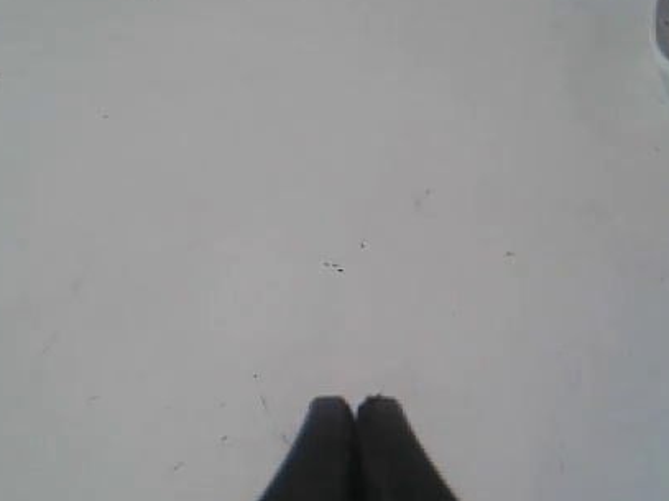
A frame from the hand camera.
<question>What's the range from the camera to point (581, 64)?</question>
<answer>Somewhere near 16.5 inches.</answer>
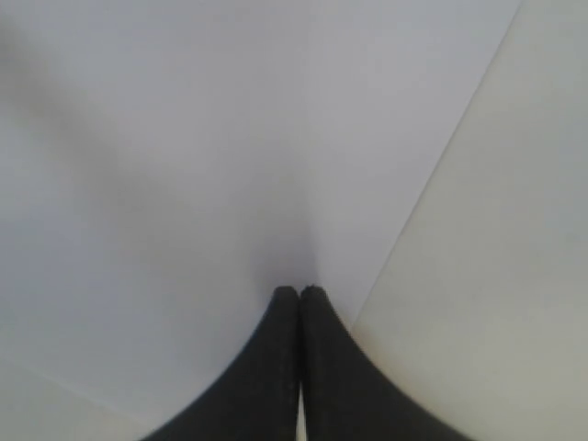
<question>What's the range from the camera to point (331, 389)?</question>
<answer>Somewhere near 2.8 inches.</answer>
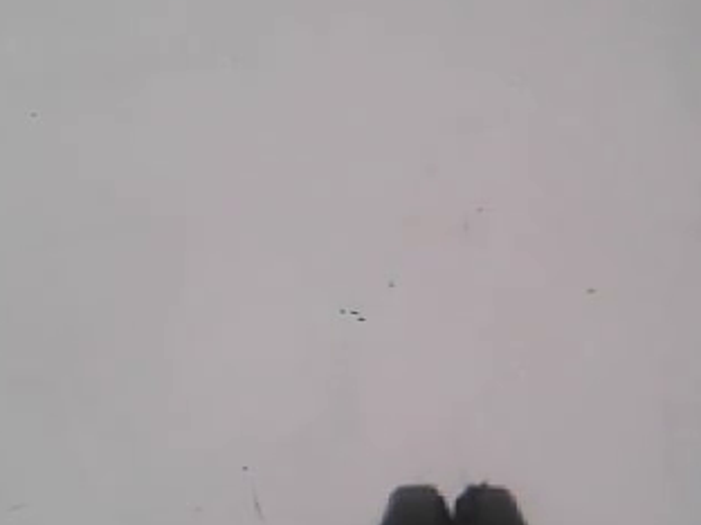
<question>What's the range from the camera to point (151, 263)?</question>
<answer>Somewhere near 14.3 inches.</answer>
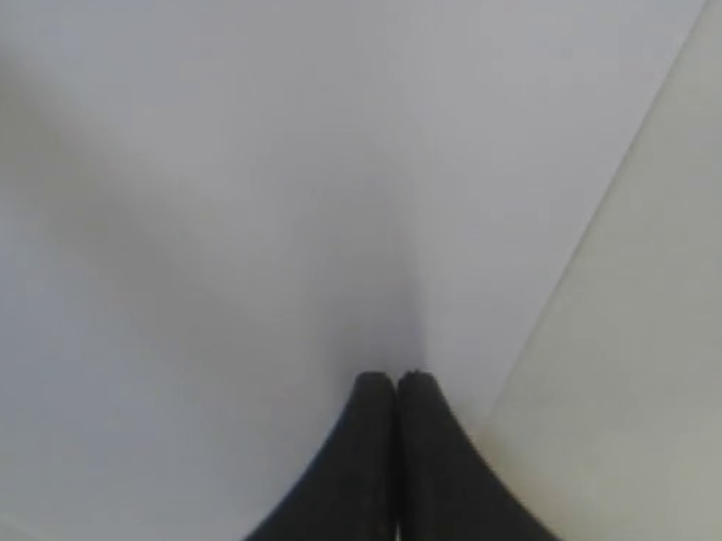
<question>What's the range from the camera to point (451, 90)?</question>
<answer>Somewhere near 4.9 inches.</answer>
